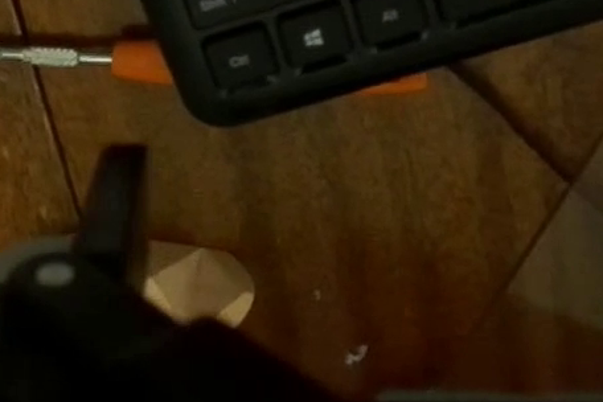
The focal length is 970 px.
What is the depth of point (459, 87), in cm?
33.0
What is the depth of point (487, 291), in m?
0.359
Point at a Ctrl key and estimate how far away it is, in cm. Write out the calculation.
Position in the image: (241, 54)
Edges: (210, 68), (271, 49)
Size in pixels = sqrt((271 - 210)^2 + (68 - 49)^2) = 64 px
Actual size ≈ 2.0 cm
Distance from the camera = focal length * actual size / size in pixels = 970 * 2.0 / 64 = 30.3 cm
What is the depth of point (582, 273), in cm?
35.2
